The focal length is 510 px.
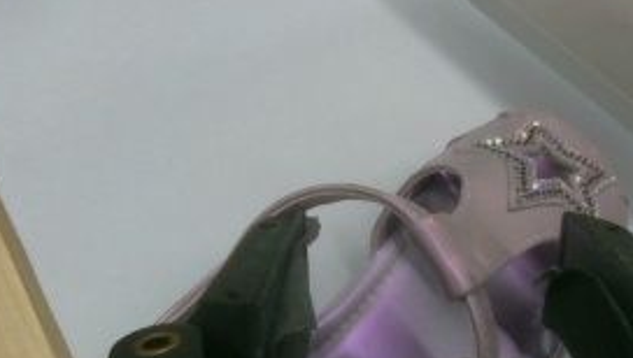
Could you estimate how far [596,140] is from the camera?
0.211 m

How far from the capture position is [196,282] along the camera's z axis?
15.9 cm

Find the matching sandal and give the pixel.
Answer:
[441,284]

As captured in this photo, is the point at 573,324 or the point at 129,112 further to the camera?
the point at 129,112

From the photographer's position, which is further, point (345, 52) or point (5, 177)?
point (345, 52)

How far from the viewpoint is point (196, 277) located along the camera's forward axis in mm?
161

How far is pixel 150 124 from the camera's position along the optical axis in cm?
20.4

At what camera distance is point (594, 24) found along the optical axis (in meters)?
0.256

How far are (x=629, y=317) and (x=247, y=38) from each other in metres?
0.207

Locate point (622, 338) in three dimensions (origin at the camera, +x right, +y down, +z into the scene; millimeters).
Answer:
(46, 24, 69)

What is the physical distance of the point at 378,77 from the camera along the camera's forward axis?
0.753 ft

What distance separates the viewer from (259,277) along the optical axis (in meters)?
0.074

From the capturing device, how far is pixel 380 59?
0.239 metres

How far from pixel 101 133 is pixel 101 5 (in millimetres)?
81

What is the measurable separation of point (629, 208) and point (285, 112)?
0.476ft

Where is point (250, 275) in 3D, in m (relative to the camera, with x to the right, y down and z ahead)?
(-0.010, 0.014, 0.076)

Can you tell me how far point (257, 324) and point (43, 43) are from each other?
20.7 centimetres

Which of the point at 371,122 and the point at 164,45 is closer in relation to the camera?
the point at 371,122
